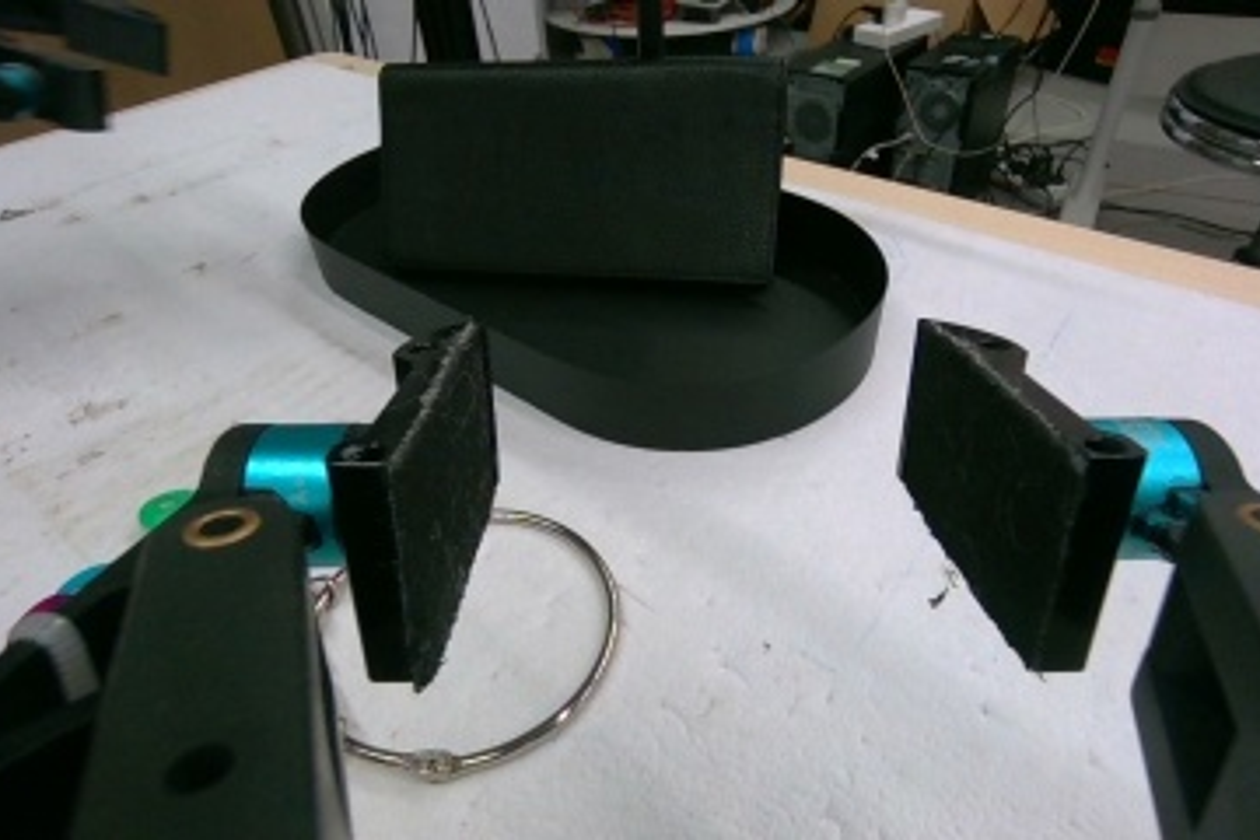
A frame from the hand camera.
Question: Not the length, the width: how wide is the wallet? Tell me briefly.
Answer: Looks like 9.0cm.

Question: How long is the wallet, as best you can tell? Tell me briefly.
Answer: Around 18.2cm, longest side.

